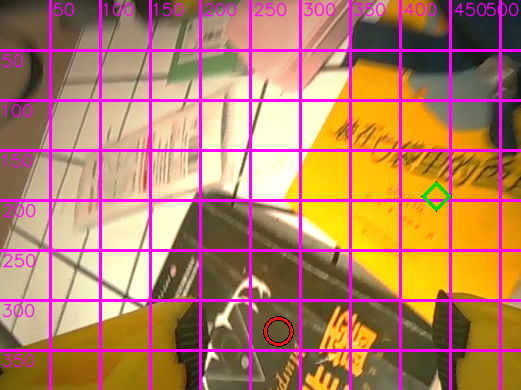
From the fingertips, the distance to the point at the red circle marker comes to 17.1 centimeters.
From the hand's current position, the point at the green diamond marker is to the right.
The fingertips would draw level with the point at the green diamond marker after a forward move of 11.4 centimeters.
